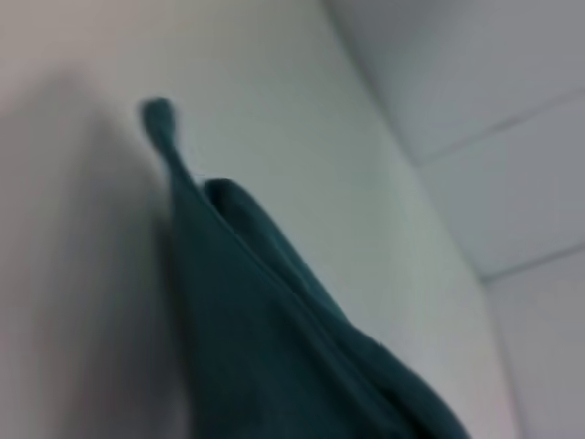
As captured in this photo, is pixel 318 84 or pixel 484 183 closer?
pixel 318 84

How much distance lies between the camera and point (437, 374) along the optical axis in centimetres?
61.0

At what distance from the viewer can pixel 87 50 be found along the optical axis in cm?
28.5

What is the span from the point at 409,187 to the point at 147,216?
24.69 inches

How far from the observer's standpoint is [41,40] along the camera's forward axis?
10.16 inches

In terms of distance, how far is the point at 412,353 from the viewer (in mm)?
559

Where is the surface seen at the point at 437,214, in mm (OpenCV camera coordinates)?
(259, -15, 961)

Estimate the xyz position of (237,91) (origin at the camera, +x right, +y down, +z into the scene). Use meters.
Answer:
(-0.038, -0.102, 0.429)

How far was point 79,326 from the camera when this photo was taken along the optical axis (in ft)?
0.70

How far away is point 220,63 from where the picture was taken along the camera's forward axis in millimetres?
421

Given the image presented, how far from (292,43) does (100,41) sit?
33.6cm

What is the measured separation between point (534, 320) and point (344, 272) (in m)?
0.81

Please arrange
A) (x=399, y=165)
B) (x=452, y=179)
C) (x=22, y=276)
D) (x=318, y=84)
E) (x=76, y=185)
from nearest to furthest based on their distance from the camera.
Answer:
1. (x=22, y=276)
2. (x=76, y=185)
3. (x=318, y=84)
4. (x=399, y=165)
5. (x=452, y=179)

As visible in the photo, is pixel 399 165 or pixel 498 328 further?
pixel 498 328

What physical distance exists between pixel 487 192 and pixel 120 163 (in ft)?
3.04

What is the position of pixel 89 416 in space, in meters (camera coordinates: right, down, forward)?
(-0.071, 0.070, 0.204)

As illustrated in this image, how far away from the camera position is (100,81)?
284 millimetres

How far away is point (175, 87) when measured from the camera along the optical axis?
0.35 metres

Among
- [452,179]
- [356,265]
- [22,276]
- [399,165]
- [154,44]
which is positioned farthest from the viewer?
[452,179]

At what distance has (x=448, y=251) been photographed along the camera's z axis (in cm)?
91.1

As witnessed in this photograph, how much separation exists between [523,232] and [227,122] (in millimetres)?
905

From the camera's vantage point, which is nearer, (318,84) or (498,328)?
(318,84)

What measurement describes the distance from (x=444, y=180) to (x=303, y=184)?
2.144 feet
